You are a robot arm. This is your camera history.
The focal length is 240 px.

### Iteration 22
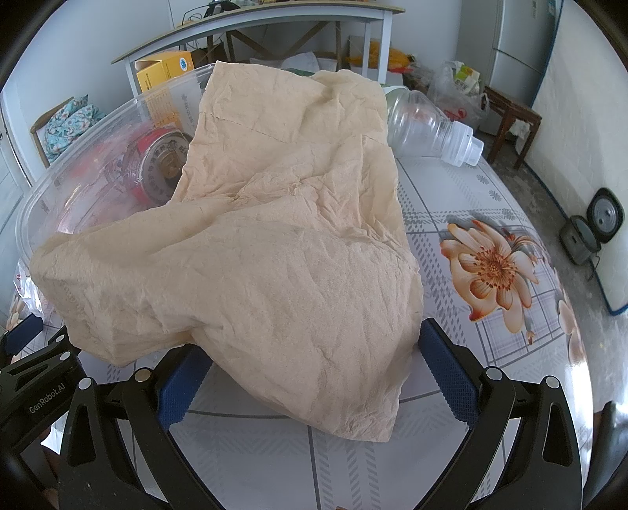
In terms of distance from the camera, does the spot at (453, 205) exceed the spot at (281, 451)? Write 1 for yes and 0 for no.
1
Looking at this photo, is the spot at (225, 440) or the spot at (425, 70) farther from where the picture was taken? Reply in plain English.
The spot at (425, 70) is farther.
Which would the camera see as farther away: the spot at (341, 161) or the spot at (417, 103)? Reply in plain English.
The farther one is the spot at (417, 103).

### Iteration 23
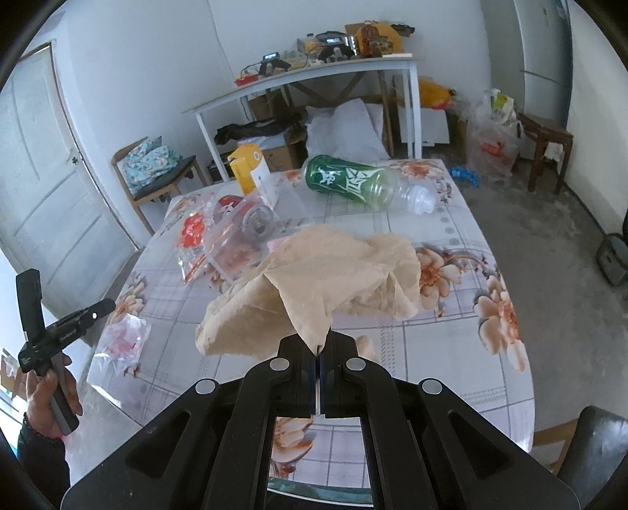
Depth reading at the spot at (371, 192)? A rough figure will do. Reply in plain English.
Roughly 33 centimetres from the viewpoint.
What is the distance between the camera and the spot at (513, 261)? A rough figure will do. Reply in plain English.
The depth is 79 centimetres.
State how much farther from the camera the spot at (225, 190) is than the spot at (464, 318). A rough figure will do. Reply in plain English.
I'd say 34 centimetres.

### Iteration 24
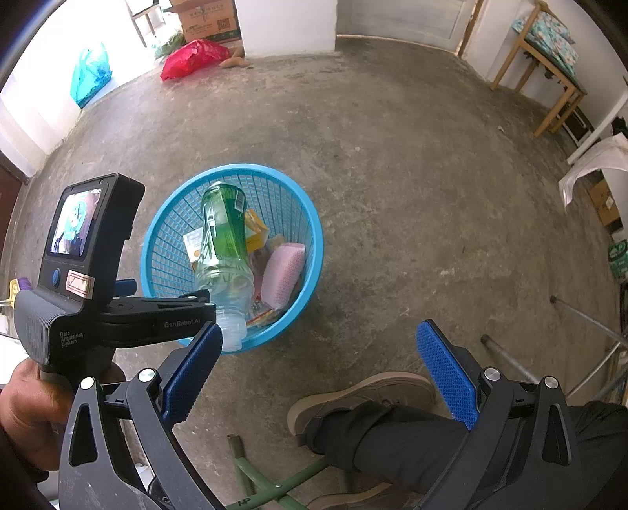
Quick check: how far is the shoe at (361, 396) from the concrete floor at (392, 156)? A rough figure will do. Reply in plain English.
The distance is about 58 centimetres.
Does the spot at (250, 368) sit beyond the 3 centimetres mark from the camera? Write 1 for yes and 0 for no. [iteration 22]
1
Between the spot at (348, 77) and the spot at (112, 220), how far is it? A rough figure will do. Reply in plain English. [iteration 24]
About 96 centimetres apart.
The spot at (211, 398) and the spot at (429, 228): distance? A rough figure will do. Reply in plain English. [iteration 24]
Roughly 60 centimetres in a straight line.
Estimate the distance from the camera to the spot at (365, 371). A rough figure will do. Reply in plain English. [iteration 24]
It's roughly 42 centimetres from the lens.
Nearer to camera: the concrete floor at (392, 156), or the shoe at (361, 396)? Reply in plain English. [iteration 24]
The shoe sits closer.
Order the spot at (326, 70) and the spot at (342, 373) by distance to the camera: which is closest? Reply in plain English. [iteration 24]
The spot at (342, 373), by the look of it.
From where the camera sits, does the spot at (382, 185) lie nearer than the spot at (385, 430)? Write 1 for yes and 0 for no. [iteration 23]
0
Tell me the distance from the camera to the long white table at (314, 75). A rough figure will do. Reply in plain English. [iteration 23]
About 78 centimetres from the camera.
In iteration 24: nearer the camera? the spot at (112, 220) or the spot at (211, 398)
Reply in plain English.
I'd say the spot at (112, 220).
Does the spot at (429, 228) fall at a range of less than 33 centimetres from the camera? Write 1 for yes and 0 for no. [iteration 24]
0
